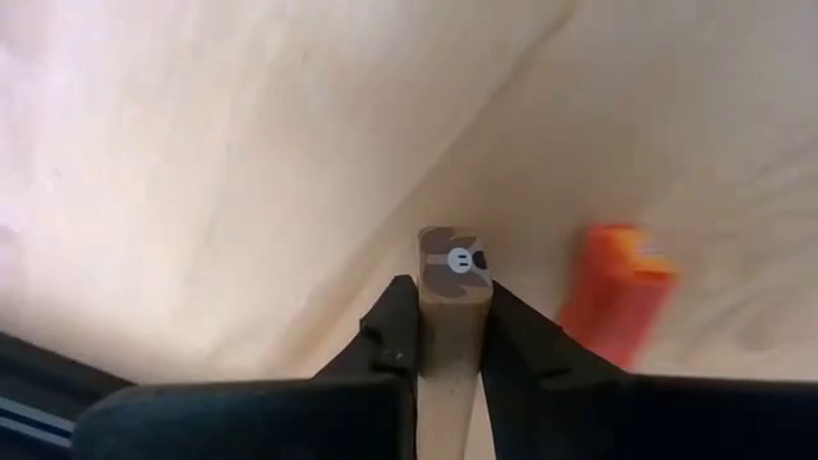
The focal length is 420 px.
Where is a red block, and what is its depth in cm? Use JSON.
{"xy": [614, 294], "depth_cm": 9.8}
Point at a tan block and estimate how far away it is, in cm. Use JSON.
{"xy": [454, 297], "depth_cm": 8.5}
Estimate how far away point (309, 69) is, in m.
0.10
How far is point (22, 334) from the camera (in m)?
0.15
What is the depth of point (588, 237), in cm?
11.4
